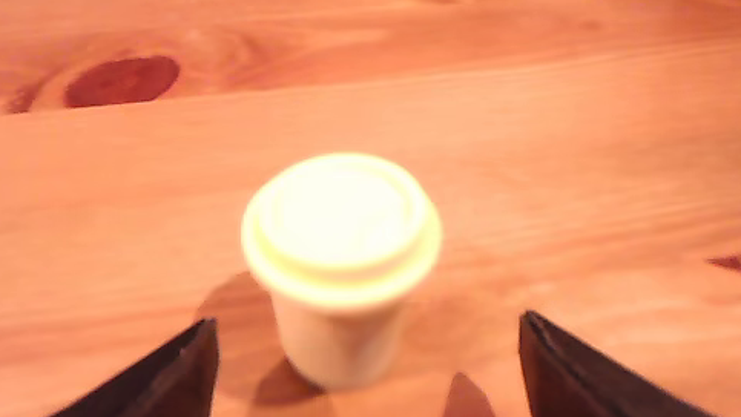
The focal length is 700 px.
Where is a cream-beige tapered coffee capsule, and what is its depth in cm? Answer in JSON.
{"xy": [341, 232], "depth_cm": 11.9}
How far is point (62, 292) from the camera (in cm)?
16.3
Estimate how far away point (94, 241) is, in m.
0.175
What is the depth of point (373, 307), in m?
0.117
